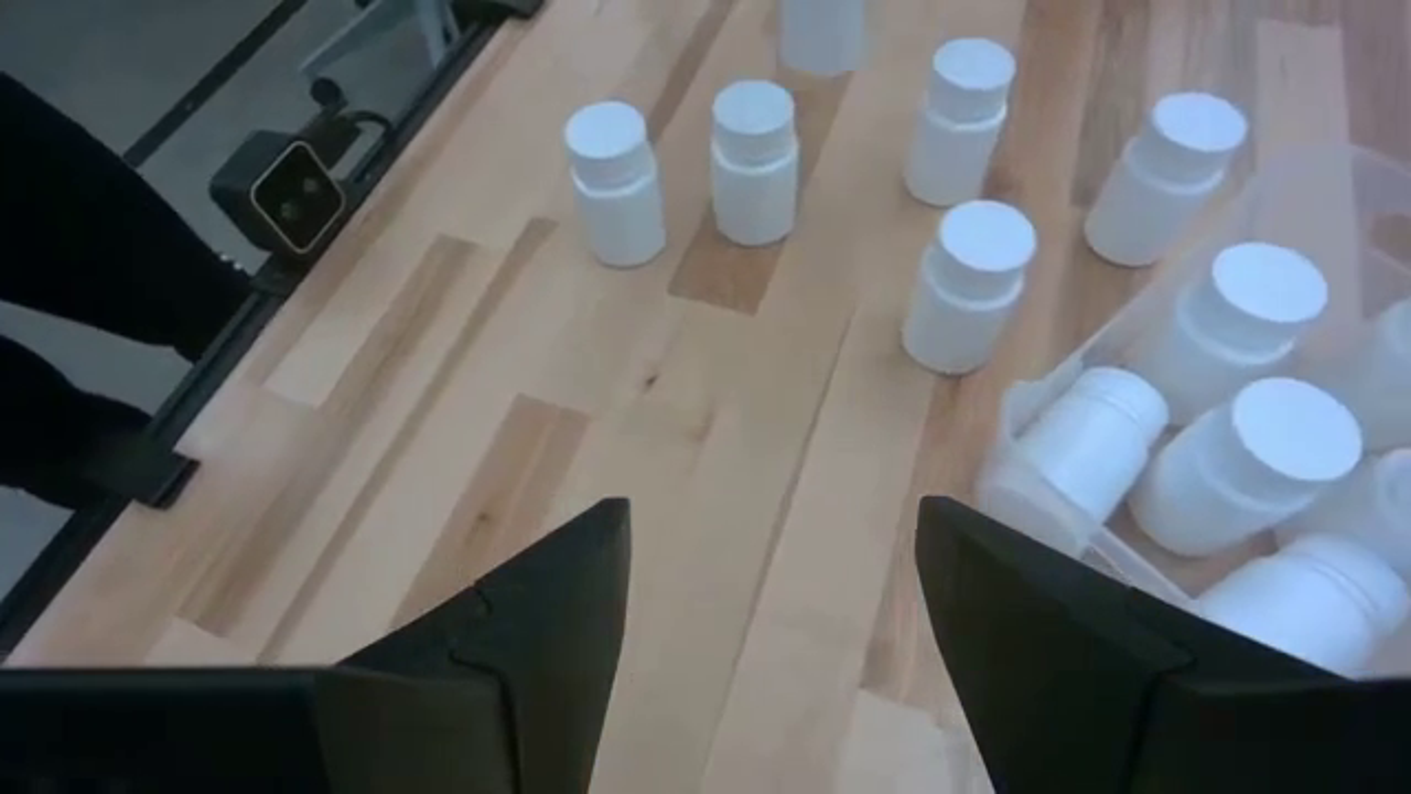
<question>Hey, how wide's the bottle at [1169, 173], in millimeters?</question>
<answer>Edge to edge, the bottle at [1169, 173] spans 39 millimeters.</answer>
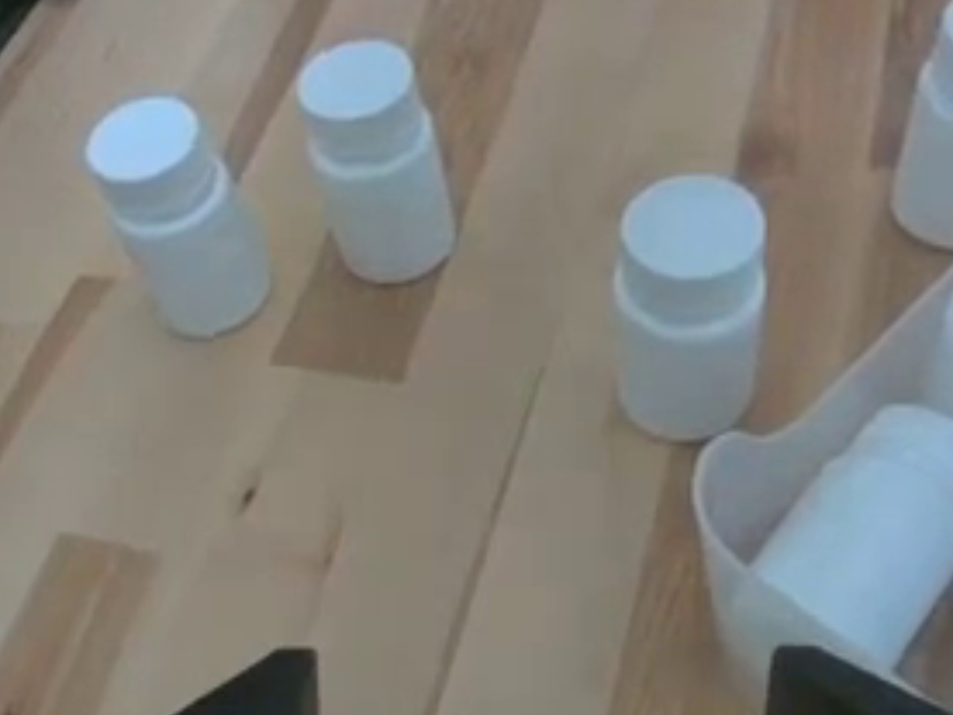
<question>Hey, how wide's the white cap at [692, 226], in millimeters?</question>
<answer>Edge to edge, the white cap at [692, 226] spans 34 millimeters.</answer>
